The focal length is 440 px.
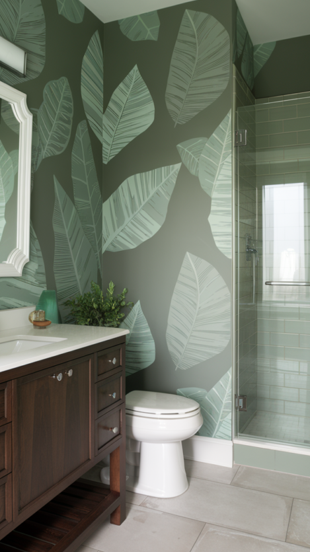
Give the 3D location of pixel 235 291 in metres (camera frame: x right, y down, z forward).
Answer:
(0.50, 0.09, 2.70)

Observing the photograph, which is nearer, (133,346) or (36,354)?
(36,354)

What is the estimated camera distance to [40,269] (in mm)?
2391

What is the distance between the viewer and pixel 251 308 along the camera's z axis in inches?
112

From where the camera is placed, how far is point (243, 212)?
2.78m

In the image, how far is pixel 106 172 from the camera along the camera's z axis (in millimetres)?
3038

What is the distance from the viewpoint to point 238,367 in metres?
2.73

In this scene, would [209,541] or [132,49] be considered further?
[132,49]

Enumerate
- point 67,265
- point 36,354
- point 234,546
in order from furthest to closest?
1. point 67,265
2. point 234,546
3. point 36,354

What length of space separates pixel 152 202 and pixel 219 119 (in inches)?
25.9

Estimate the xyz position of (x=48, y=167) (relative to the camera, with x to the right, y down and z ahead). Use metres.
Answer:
(-0.60, -0.62, 2.45)

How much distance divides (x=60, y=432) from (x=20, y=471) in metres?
0.23

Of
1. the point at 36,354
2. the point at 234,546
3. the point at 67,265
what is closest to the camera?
the point at 36,354

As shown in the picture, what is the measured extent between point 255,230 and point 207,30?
1291 mm

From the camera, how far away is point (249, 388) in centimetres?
281

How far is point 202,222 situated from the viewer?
2.75 m

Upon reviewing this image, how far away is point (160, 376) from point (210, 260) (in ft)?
2.69

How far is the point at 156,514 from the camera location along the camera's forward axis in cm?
210

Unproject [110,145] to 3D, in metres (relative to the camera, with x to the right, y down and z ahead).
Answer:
(-0.31, -0.91, 3.03)

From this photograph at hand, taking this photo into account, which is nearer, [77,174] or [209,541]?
[209,541]

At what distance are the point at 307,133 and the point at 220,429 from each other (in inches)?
75.0

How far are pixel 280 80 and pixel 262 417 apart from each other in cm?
248

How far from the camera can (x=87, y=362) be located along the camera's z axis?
5.82 ft
